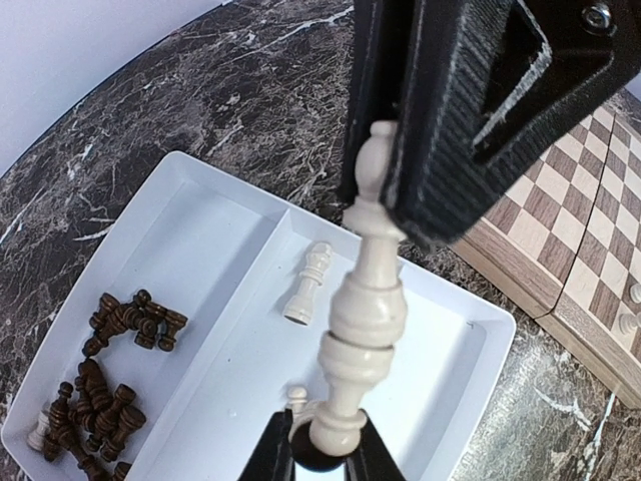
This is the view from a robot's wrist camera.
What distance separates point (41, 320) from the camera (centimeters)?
22.2cm
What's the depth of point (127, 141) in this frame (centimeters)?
28.8cm
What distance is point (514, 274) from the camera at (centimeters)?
20.6cm
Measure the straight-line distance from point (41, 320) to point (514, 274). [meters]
0.368m
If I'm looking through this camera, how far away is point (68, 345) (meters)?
0.201m
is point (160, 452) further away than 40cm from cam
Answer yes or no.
no
